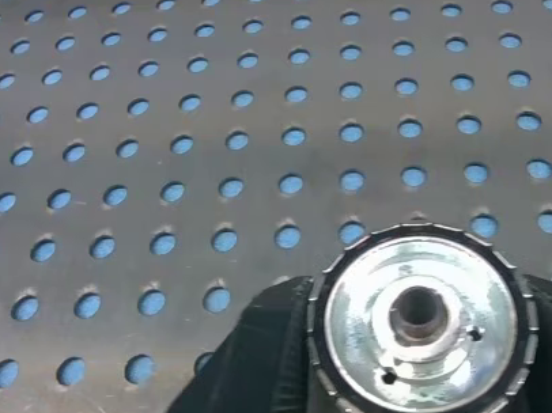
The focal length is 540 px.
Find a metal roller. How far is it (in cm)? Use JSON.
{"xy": [420, 329], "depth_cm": 8.8}
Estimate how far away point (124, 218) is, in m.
0.147
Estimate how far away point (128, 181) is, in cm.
15.4
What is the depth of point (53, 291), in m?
0.136
